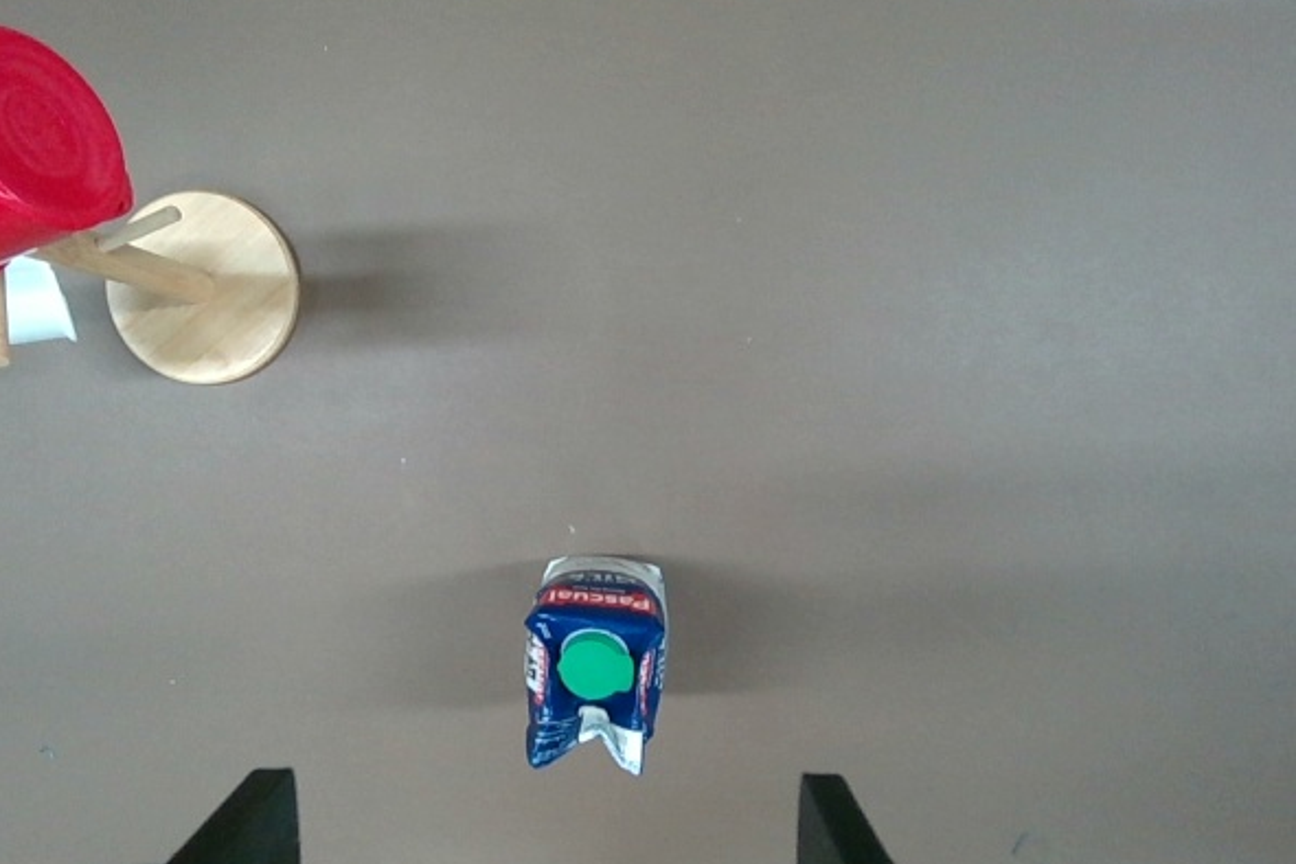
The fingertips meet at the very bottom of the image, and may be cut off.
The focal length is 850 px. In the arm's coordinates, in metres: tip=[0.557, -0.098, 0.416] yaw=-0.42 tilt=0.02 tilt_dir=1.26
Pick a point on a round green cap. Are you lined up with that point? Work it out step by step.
Round green cap: at (597, 667)
Where the gripper would land: (583, 592)
Gap right in the picture ~ 0.007 m
Gap up in the picture ~ -0.031 m
Picture right, in the arm's axes = (cos(yaw), sin(yaw)) = (cos(-0.42), sin(-0.42)) = (0.913, -0.408)
Picture up, in the arm's axes = (-sin(yaw), cos(yaw)) = (0.408, 0.913)
Move = gap right * picture right + gap up * picture up = 0.007 * (0.913, -0.408) + (-0.031) * (0.408, 0.913) = (-0.006, -0.031) m
Goal = tip + move = (0.557, -0.098) + (-0.006, -0.031) = (0.551, -0.129) m
Distance to move = sqrt((-0.006)**2 + (-0.031)**2) = 0.032 m
Lined up (within 0.02 m)? 0.032 >= 0.02, so no
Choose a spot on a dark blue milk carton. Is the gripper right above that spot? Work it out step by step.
Dark blue milk carton: at (597, 623)
Where the gripper would land: (583, 592)
Gap right in the picture ~ 0.008 m
Gap up in the picture ~ -0.012 m
Picture right, in the arm's axes = (cos(yaw), sin(yaw)) = (cos(-0.42), sin(-0.42)) = (0.913, -0.408)
Picture up, in the arm's axes = (-sin(yaw), cos(yaw)) = (0.408, 0.913)
Move = gap right * picture right + gap up * picture up = 0.008 * (0.913, -0.408) + (-0.012) * (0.408, 0.913) = (0.002, -0.014) m
Goal = tip + move = (0.557, -0.098) + (0.002, -0.014) = (0.559, -0.112) m
Distance to move = sqrt(0.002**2 + (-0.014)**2) = 0.014 m
Lined up (within 0.02 m)? 0.014 < 0.02, so yes
